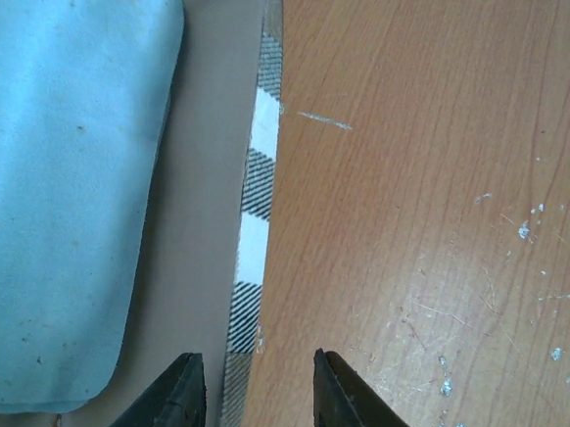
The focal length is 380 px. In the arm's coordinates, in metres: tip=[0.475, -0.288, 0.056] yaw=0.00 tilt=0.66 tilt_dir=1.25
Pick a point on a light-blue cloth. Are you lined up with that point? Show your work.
Light-blue cloth: at (57, 88)
Spot straight below the gripper: (230, 357)
Gap right in the image: about -0.058 m
Gap up in the image: about 0.082 m
Image right, in the arm's axes = (cos(yaw), sin(yaw)) = (cos(0.00), sin(0.00)) = (1.000, 0.000)
Image up, in the arm's axes = (-sin(yaw), cos(yaw)) = (0.000, 1.000)
Move = gap right * image right + gap up * image up = -0.058 * (1.000, 0.000) + 0.082 * (0.000, 1.000) = (-0.058, 0.082) m
New position = tip + move = (0.475, -0.288) + (-0.058, 0.082) = (0.417, -0.206) m
Length of the move = sqrt((-0.058)^2 + 0.082^2) = 0.100 m
Lined up (within 0.02 m)? 0.100 >= 0.02, so no
